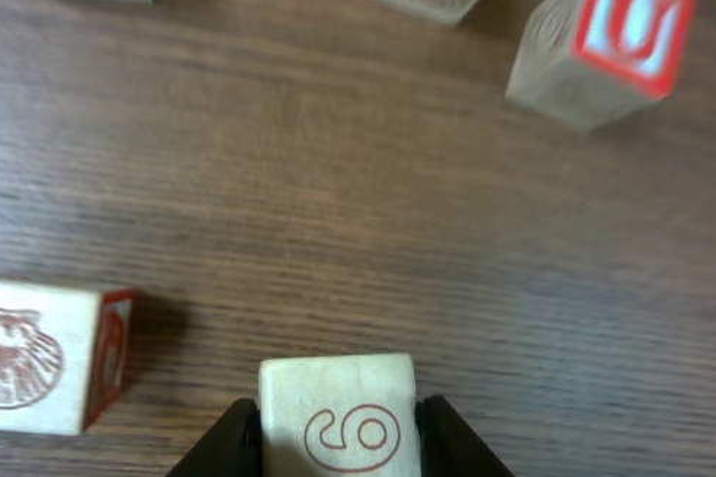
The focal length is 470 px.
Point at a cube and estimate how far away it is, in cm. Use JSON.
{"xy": [23, 344], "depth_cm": 9.1}
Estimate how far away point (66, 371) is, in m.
0.09
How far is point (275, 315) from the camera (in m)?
0.13
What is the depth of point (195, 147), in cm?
12.7
